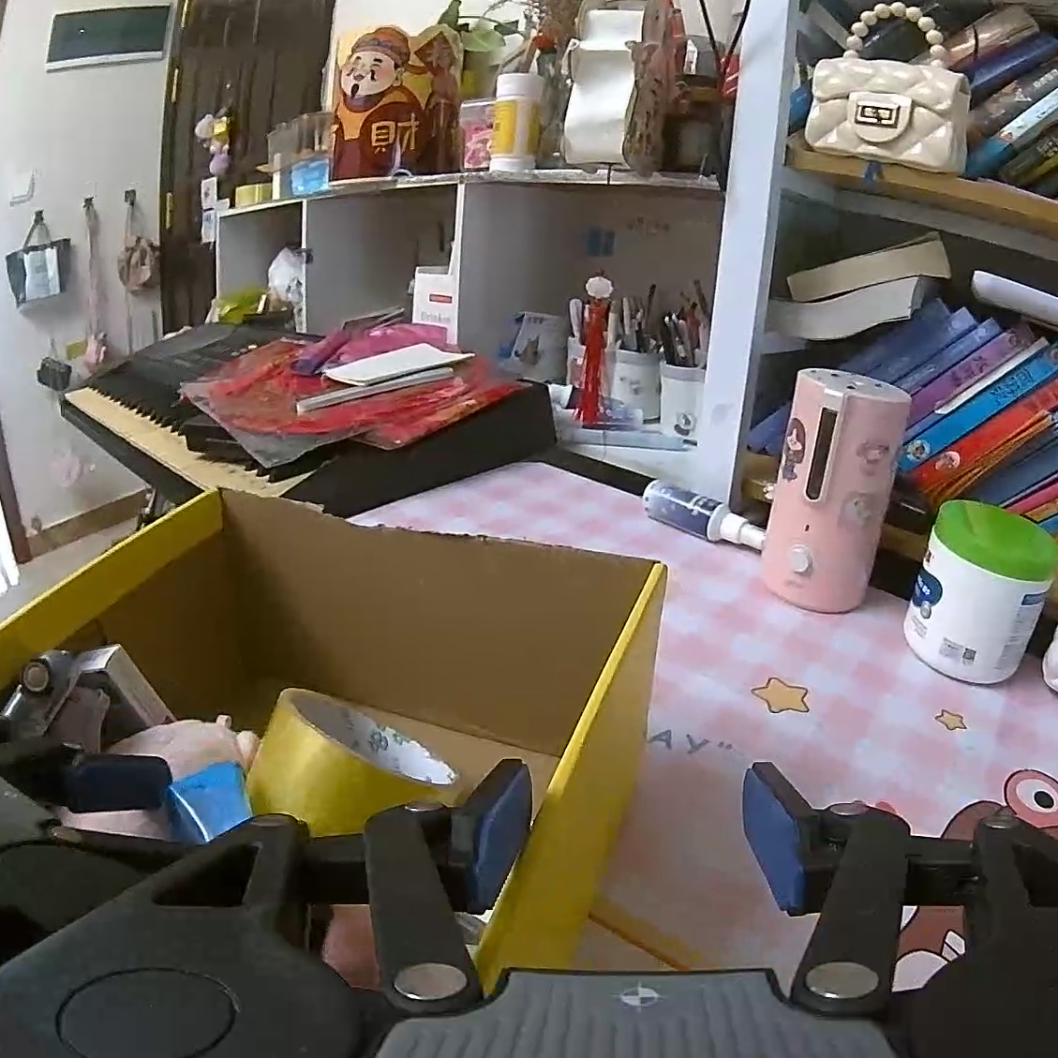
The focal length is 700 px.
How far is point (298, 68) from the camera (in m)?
1.140
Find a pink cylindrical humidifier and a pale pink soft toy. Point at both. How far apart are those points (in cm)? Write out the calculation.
Pink cylindrical humidifier: pixel (844, 435), depth ≈ 43.3 cm
Pale pink soft toy: pixel (188, 743), depth ≈ 23.2 cm
Offset across the image ≈ 35.5 cm
Depth offset = 43.3 − 23.2 = 20.1 cm
Distance = √(offset across the image² + depth offset²) = √(35.5² + 20.1²) = 40.8 cm
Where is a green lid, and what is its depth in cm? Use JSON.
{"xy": [990, 536], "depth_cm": 41.2}
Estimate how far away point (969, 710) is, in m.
0.412
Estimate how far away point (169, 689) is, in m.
0.298
